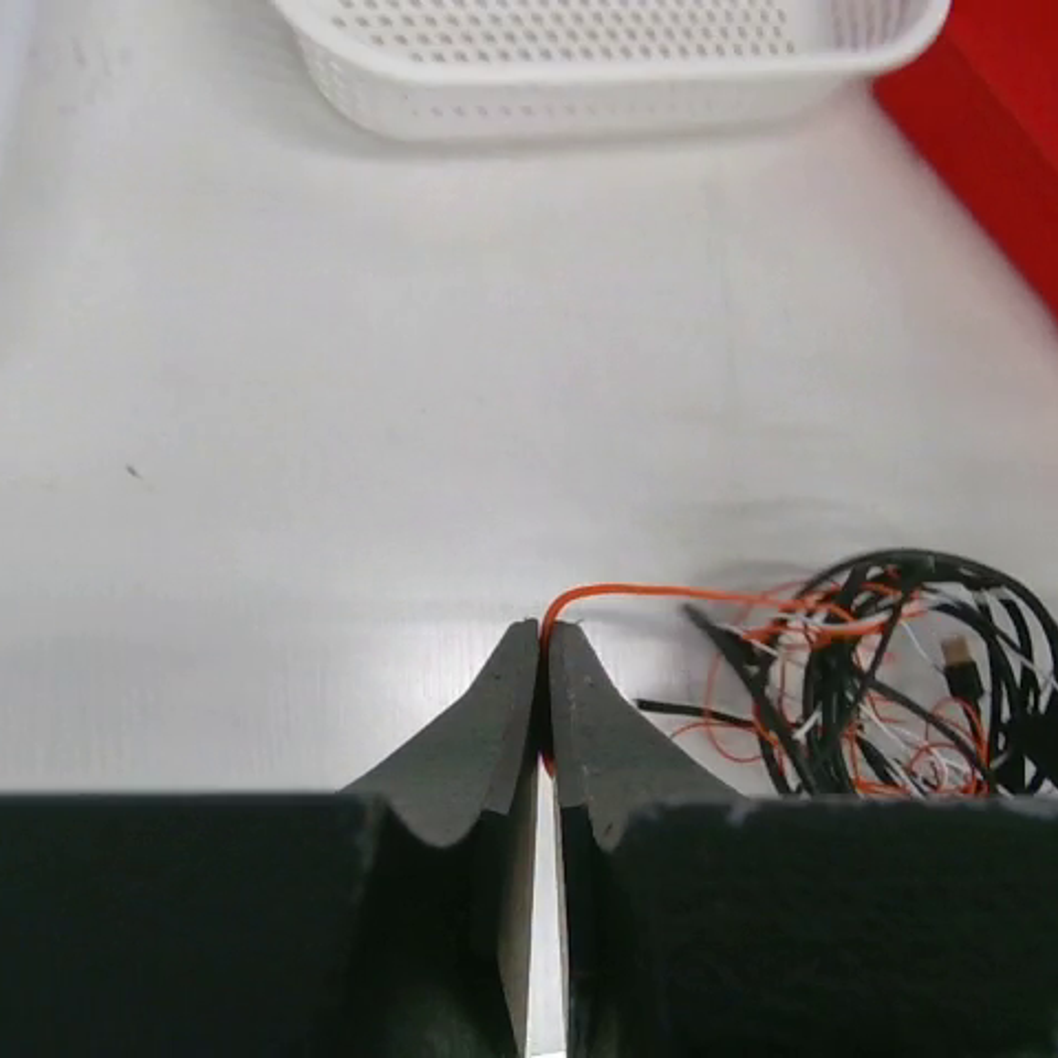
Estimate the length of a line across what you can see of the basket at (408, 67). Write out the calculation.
Real size ≈ 27.3 cm
Edge pixels: (311, 70), (882, 70)
Size in the image = 882 - 311 = 571 px
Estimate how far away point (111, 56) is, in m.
0.423
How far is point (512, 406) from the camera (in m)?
0.437
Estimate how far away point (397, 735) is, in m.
0.401
